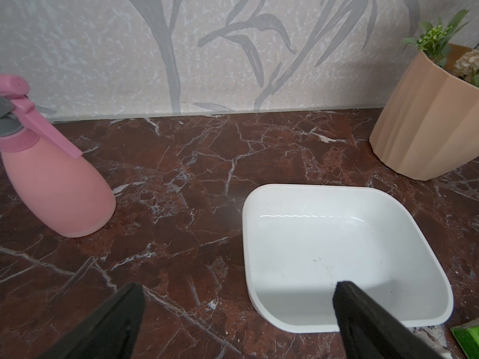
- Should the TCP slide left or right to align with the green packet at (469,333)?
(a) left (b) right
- b
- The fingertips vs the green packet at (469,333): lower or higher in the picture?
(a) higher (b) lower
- a
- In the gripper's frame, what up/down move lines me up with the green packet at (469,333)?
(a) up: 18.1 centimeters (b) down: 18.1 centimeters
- b
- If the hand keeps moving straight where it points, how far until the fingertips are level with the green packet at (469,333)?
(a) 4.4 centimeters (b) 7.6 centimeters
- b
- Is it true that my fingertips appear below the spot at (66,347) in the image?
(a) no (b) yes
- a
